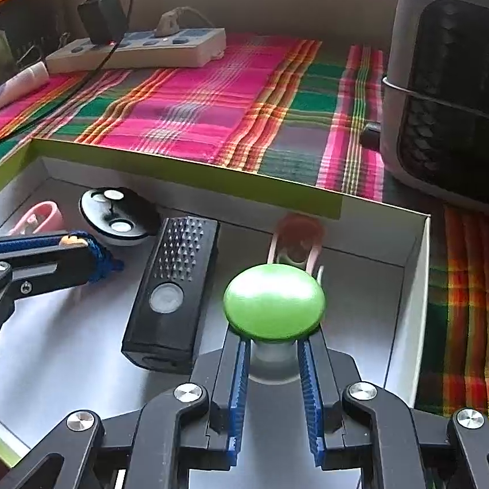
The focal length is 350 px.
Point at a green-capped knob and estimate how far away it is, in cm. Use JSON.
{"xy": [273, 302], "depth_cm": 11.0}
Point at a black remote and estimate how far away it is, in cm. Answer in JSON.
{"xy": [159, 338], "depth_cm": 11.5}
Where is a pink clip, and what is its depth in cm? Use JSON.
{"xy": [44, 216], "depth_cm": 17.0}
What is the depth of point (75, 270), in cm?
13.4
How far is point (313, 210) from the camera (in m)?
0.154
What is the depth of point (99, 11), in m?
0.323
